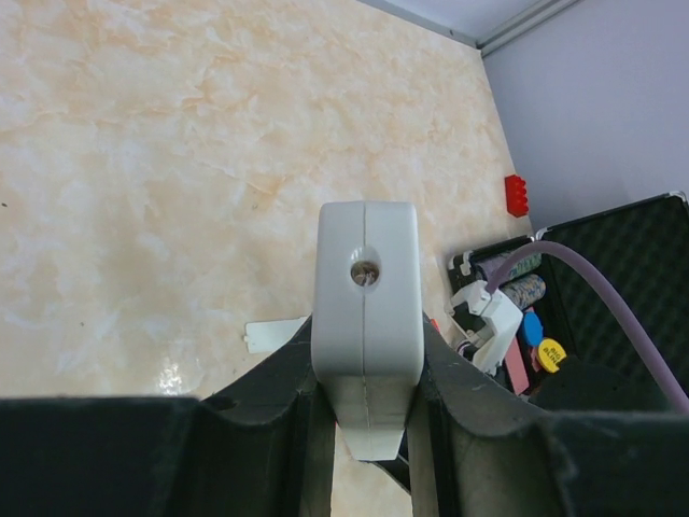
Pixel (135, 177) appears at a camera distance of 13.6 inches.
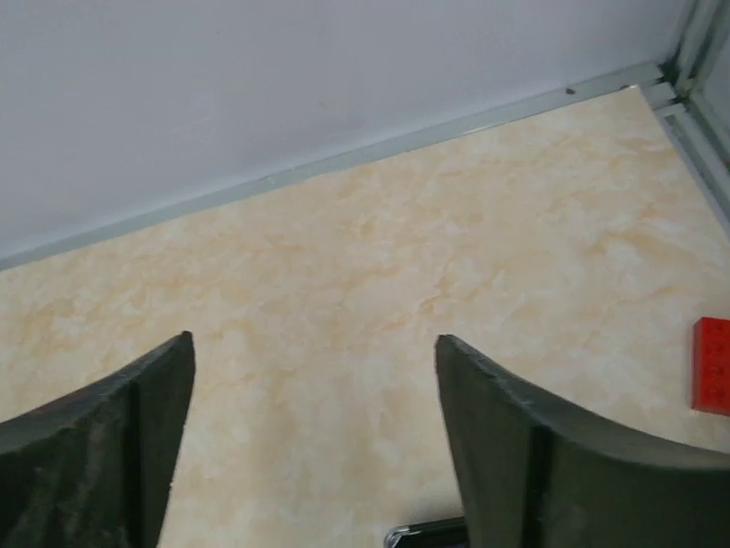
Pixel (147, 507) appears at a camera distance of 4.2 inches.
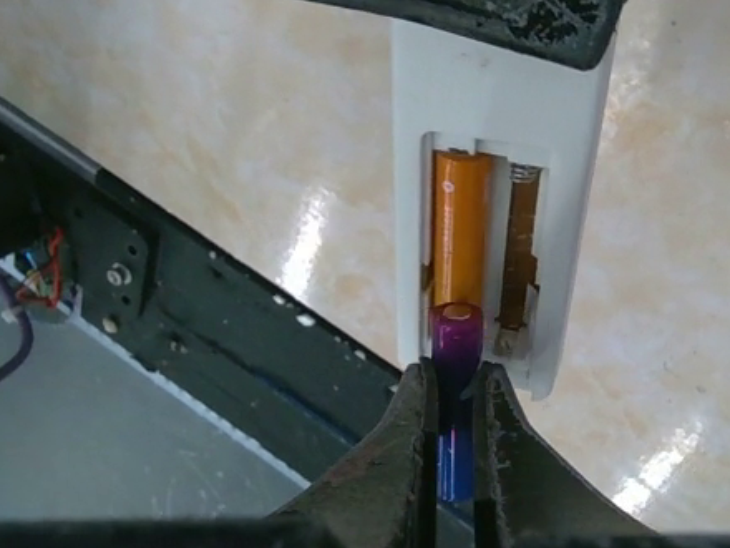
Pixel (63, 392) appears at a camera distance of 22.1 inches.
